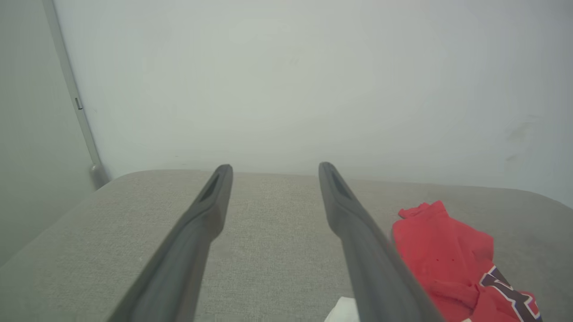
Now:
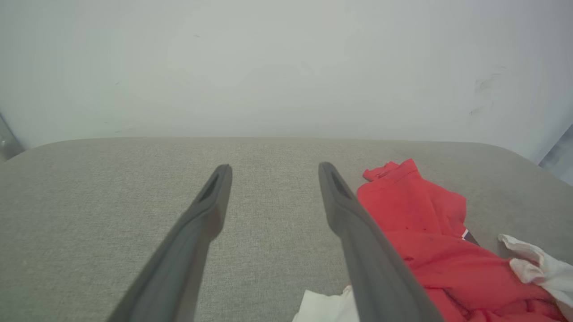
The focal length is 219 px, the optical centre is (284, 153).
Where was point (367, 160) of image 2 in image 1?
[402, 201]
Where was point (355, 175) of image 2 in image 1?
[391, 214]
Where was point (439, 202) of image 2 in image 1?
[466, 240]
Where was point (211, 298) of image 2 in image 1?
[276, 297]
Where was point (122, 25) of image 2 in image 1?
[202, 84]
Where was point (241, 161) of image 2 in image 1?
[291, 195]
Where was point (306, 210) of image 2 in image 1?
hidden
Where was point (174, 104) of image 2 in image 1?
[233, 144]
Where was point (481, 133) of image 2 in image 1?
[524, 179]
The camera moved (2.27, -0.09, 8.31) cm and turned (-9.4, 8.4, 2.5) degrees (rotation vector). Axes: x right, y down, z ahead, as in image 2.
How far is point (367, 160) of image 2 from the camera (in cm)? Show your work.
Same point in image 1: (402, 201)
Lens distortion: small
Corrected for the turn = (402, 201) rotated by (9.4, -8.4, -2.5) degrees = (363, 158)
Parallax in x = 363 - 367 = -4 px, too small to triangulate
Estimated depth ~ 39.9 cm
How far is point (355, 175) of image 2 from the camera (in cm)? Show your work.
Same point in image 1: (391, 214)
Lens distortion: small
Corrected for the turn = (391, 214) rotated by (9.4, -8.4, -2.5) degrees = (353, 171)
Parallax in y = 171 - 175 = -4 px, too small to triangulate
Estimated depth ~ 35.3 cm
